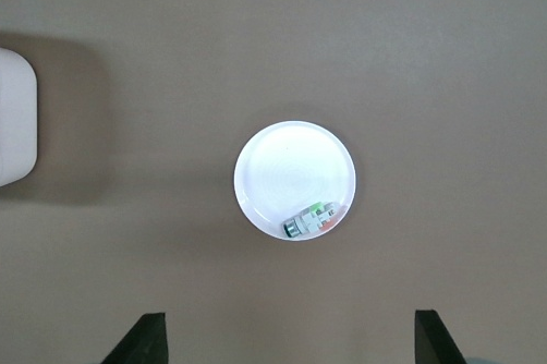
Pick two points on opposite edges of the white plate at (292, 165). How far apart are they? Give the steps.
Actual span ≈ 18.5 cm
Edges: (234, 180), (355, 180)
Span in pixels = 355 − 234 = 121 px
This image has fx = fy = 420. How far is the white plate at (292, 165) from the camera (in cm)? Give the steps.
Distance = focal length × actual span / span in pixels = 420 × 18.5 / 121 = 64.2 cm
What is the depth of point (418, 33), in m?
0.622
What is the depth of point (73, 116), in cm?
64.4
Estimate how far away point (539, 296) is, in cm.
68.3
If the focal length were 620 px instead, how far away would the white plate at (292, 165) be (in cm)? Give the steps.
Distance = focal length × actual span / span in pixels = 620 × 18.5 / 121 = 94.8 cm
